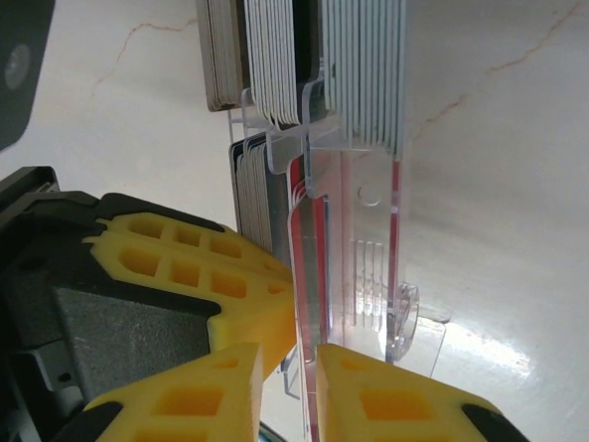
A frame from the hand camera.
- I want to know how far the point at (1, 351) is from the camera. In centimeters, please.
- 8.7 cm
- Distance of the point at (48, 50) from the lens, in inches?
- 10.9 in
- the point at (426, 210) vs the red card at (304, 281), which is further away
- The point at (426, 210)
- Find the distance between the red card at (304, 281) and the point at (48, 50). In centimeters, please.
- 28.8 cm
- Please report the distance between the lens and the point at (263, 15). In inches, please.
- 3.1 in
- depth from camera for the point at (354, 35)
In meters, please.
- 0.076 m
